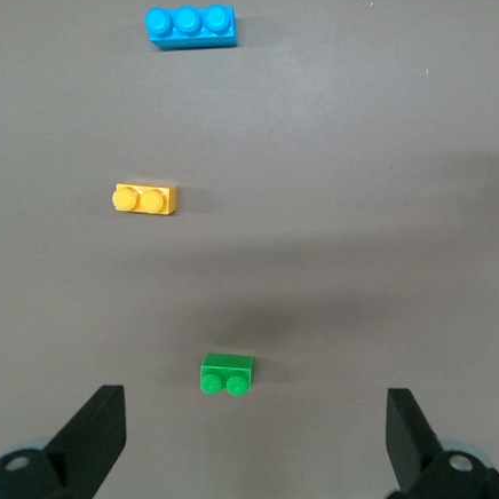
Operator: Which side of the green brick seen at (228, 372), left or right as the camera sees it, would you poke so that it slides farther from the yellow block seen at (136, 198)?
Robot: Left
Operator: If you swept your eyes up from the bottom edge of the picture, which of the green brick seen at (228, 372) or the yellow block seen at (136, 198) would you come to first?
Robot: The green brick
Operator: If you scatter-plot the objects' pixel coordinates on matplotlib's default y-up axes without inverting them, which of the green brick seen at (228, 372) or the yellow block seen at (136, 198) is plotted higher?
Robot: The green brick
Operator: Measured horizontally, which is nearer the right border of the photo: the yellow block seen at (136, 198) or the green brick seen at (228, 372)?
Robot: The green brick
